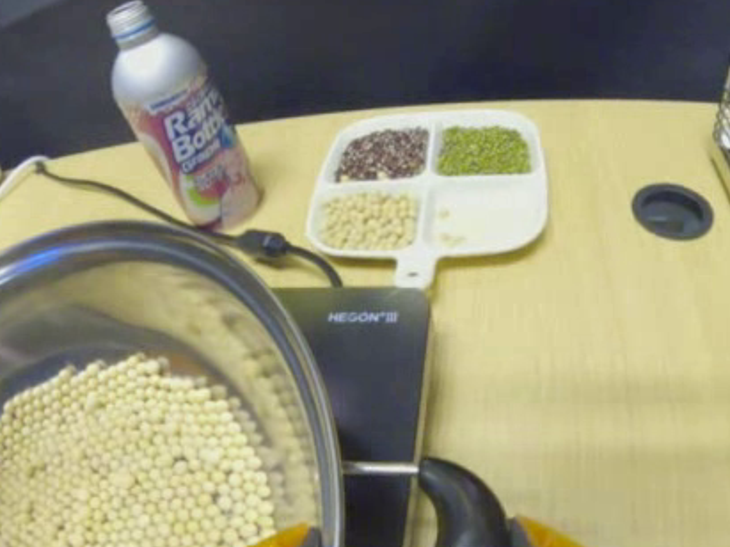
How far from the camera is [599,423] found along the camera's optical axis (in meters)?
0.24

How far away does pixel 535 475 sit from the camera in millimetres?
231

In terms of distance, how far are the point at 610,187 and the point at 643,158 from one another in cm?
4.5

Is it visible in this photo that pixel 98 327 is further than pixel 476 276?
No

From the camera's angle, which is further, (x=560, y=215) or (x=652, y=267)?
(x=560, y=215)

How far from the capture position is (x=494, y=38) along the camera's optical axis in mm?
496

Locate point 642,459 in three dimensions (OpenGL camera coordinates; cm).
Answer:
(12.4, -9.3, -22.2)

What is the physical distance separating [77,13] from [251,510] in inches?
23.85

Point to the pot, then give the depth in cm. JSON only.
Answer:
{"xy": [7, 341], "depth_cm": 22.8}

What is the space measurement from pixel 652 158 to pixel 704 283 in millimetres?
125

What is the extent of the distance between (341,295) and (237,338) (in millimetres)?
88

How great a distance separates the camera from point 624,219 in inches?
12.71

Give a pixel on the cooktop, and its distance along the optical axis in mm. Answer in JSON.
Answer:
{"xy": [372, 368], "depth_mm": 242}

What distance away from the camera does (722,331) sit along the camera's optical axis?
25.5cm

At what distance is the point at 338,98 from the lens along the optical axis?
1.918 ft

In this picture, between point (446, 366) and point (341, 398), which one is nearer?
point (341, 398)

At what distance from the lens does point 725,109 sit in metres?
0.30

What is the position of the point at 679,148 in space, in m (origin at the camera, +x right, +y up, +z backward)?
(0.222, 0.106, -0.357)

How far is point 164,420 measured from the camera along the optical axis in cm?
21.3
